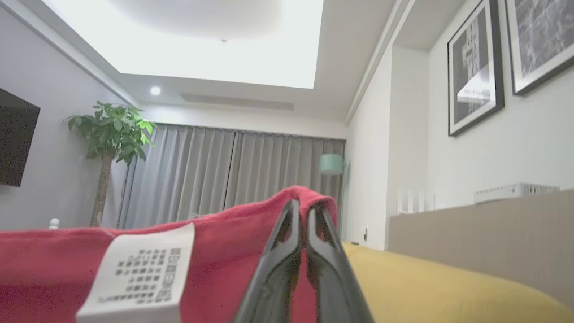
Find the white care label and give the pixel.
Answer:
(137, 293)

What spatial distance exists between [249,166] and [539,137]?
333.7 cm

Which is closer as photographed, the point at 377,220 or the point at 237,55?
the point at 377,220

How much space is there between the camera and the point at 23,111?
94.33 inches

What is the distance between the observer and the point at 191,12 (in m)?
2.44

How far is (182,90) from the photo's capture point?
3.79m

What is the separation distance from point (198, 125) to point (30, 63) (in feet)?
6.14

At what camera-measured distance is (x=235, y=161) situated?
3.98 metres

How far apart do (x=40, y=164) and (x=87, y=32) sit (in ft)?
4.31

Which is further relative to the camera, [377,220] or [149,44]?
[149,44]

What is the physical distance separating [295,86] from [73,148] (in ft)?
8.05

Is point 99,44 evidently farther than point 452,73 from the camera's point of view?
Yes

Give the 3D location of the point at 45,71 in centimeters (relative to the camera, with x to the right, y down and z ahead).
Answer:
(-220.4, -81.6, 265.5)

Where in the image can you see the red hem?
[24, 287]

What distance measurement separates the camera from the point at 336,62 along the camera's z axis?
275.8 centimetres

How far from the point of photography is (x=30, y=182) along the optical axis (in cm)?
251.8

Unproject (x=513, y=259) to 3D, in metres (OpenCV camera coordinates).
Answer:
(0.597, 0.256, 0.672)

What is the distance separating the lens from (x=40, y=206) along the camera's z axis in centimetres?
260.8

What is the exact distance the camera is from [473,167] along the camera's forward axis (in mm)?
1331
